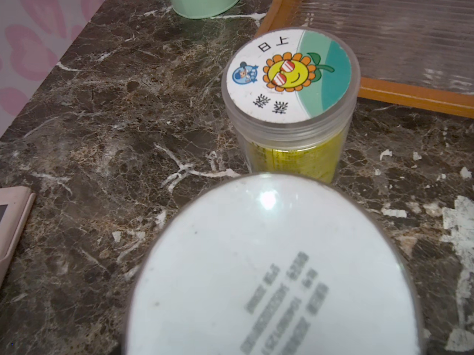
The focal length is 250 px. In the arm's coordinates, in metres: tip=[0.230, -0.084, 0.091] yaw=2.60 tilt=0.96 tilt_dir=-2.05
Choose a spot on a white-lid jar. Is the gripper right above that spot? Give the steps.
White-lid jar: pixel (268, 293)
Going straight down, the gripper lands at: (270, 328)
Gap right in the image ≈ 0.003 m
Gap up in the image ≈ 0.009 m
Image right, in the arm's axes = (cos(yaw), sin(yaw)) = (cos(2.60), sin(2.60)) = (-0.857, 0.516)
Image up, in the arm's axes = (-sin(yaw), cos(yaw)) = (-0.516, -0.857)
Move = gap right × image right + gap up × image up = 0.003 × (-0.857, 0.516) + 0.009 × (-0.516, -0.857) = (-0.007, -0.006) m
Target = tip + move = (0.230, -0.084) + (-0.007, -0.006) = (0.223, -0.090) m
Length of the move = √((-0.007)² + (-0.006)²) = 0.009 m
Lined up (within 0.02 m)? 0.009 < 0.02, so yes
